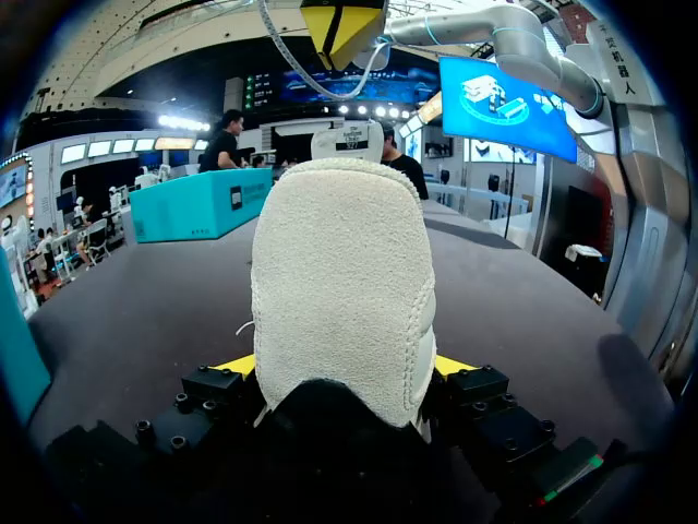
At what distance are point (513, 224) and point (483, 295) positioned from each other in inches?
75.16

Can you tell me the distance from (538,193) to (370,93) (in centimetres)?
493.3

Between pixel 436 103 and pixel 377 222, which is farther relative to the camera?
pixel 436 103

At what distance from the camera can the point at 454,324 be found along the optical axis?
18.3 cm

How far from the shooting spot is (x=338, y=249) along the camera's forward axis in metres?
0.067

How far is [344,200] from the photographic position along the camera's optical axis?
6.6 centimetres

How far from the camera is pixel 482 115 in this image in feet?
3.579

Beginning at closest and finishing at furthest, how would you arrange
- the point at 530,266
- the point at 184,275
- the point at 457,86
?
the point at 184,275 < the point at 530,266 < the point at 457,86

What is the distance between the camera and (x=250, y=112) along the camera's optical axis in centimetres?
449.8

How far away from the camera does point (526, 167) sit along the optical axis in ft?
7.667

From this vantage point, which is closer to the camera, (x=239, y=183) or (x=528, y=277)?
(x=528, y=277)

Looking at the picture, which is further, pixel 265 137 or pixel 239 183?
pixel 265 137

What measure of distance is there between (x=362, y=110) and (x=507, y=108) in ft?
15.466

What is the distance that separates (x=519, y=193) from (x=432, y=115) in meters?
3.312

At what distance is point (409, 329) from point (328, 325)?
0.024 meters

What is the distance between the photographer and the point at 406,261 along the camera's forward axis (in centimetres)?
6.8

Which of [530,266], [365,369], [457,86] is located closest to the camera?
[365,369]

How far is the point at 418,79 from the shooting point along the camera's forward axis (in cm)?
413.1

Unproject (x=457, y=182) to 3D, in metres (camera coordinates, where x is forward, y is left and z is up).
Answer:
(4.192, -2.308, 1.765)

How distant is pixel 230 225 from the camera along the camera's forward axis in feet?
1.536

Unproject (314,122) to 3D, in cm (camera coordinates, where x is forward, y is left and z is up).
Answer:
(477.8, 78.1, 351.1)

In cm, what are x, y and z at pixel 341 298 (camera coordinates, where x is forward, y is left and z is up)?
(6.7, 0.1, -0.9)

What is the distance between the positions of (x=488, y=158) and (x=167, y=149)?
725.5 centimetres
